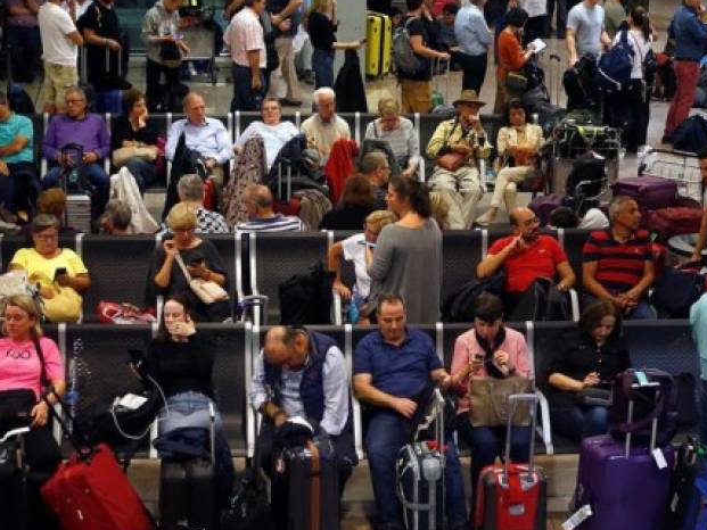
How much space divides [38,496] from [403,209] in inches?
108

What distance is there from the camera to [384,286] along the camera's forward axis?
32.3 feet

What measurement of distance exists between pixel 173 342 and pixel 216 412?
41cm

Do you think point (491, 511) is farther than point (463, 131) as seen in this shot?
No

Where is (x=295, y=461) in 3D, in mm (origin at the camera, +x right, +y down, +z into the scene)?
(-269, 909, 8197)

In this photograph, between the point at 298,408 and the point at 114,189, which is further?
the point at 114,189

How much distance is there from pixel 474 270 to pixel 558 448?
2036mm

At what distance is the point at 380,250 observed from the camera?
9680 mm

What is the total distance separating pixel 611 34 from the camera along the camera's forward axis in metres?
18.4

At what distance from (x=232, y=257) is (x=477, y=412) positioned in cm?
248

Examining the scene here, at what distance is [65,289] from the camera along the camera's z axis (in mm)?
10059

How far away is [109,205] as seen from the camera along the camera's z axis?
11290mm

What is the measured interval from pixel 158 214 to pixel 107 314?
3.95 meters

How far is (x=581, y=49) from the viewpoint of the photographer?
1762 cm

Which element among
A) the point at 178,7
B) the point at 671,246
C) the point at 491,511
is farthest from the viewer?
the point at 178,7

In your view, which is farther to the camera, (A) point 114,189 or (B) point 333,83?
(B) point 333,83

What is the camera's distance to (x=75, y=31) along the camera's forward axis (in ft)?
51.4

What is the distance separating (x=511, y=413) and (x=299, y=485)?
44.0 inches

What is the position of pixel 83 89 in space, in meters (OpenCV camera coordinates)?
(-2.23, -1.46, 14.63)

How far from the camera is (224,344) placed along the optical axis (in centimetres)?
926

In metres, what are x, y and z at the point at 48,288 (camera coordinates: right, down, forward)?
(-1.73, 0.13, 9.99)

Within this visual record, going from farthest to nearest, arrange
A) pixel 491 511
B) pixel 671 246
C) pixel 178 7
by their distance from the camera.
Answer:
pixel 178 7 > pixel 671 246 > pixel 491 511

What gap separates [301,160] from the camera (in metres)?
13.0
